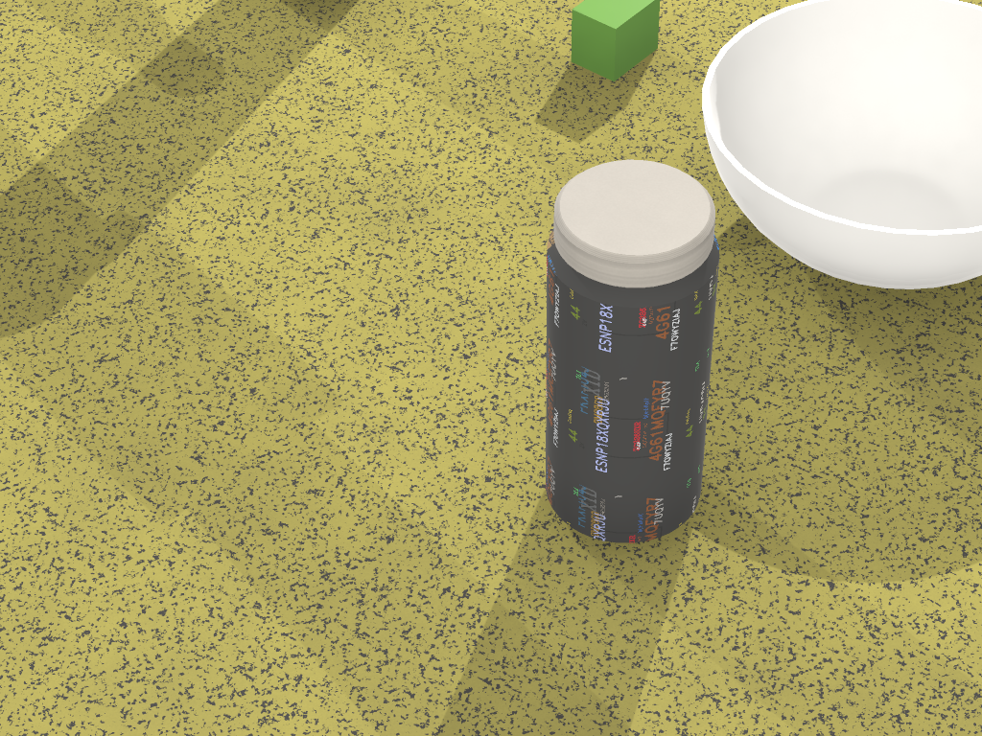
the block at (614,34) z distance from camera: 103.3 cm
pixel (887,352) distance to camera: 91.0 cm
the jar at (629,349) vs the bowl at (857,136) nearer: The jar
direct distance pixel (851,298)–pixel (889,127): 10.9 cm
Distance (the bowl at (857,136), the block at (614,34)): 12.8 cm
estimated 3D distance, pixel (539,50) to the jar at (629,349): 35.2 cm
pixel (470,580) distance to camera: 82.2 cm
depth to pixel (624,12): 104.0 cm
